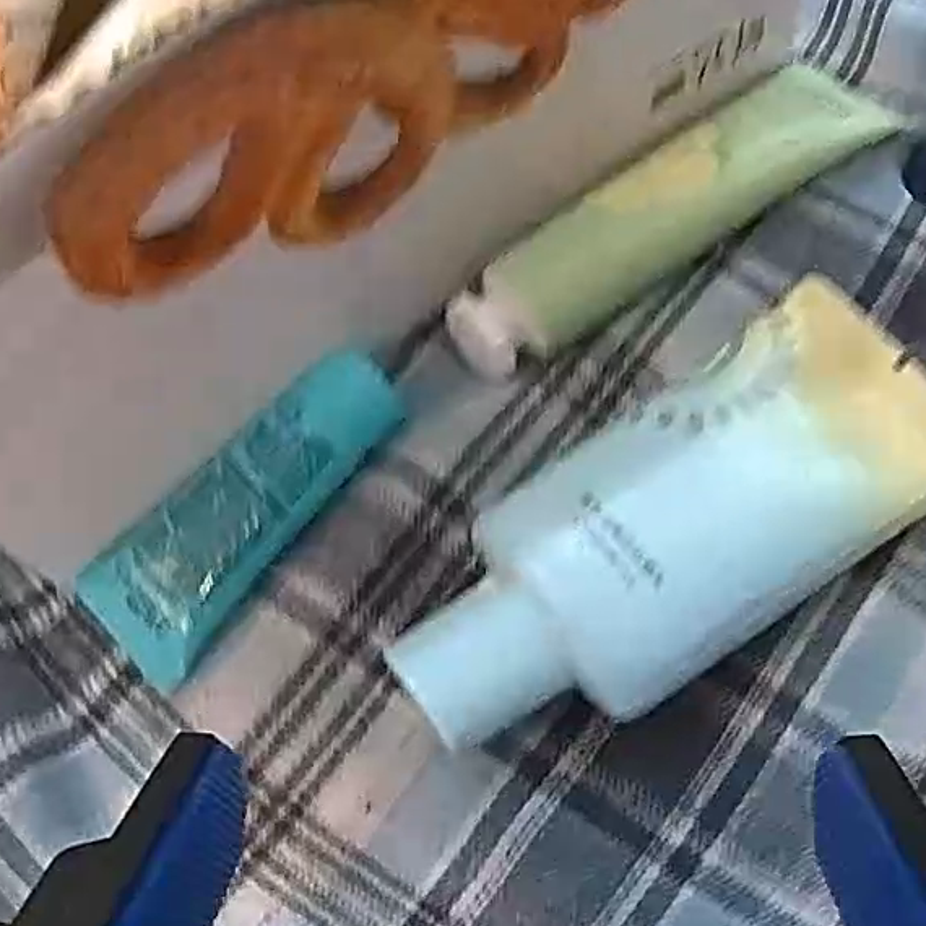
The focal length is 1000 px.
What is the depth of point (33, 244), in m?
0.121
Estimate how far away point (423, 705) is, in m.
0.154
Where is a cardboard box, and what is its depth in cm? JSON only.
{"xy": [44, 411], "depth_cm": 14.3}
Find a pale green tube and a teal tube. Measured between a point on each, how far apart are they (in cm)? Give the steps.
Pale green tube: pixel (704, 184), depth ~ 19.3 cm
Teal tube: pixel (181, 572), depth ~ 17.4 cm
Offset across the image ~ 12.5 cm
Depth offset = 19.3 - 17.4 = 1.9 cm
Straight-line distance = sqrt(offset across the image**2 + depth offset**2) = sqrt(12.5**2 + 1.9**2) = 12.6 cm
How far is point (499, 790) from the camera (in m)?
0.161
